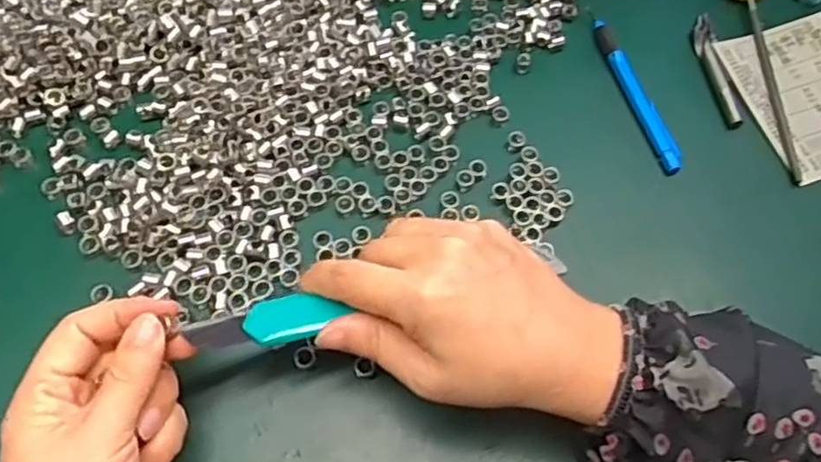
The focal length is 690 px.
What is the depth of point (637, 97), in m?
0.431
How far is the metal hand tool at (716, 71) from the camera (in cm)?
45.4
